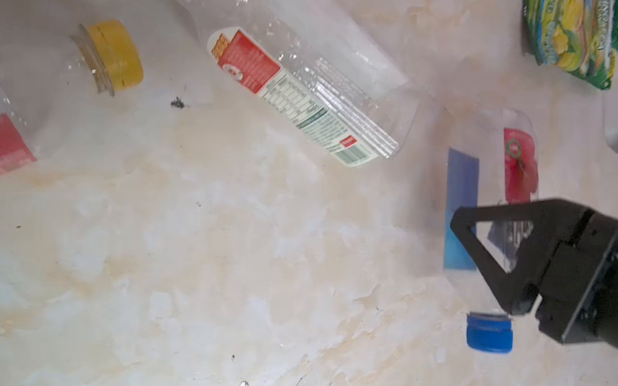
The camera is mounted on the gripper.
Estimate depth: the yellow cap located at (121, 55). Use cm.
=> 19.5
Which is farther out, the surface at (27, 208) or the surface at (283, 166)?
=> surface at (283, 166)
I'd like the distance from the camera to the surface at (448, 151). Use cm.
=> 35.5
In this picture, how far from the camera is the surface at (517, 311)? Use cm.
=> 21.8
Tell me the distance from the camera to the surface at (14, 146). Use cm.
=> 16.8
Quick one: depth of the surface at (104, 14)? Use cm.
=> 23.3
What's the camera depth reading for the surface at (137, 32)? Use cm.
=> 24.0
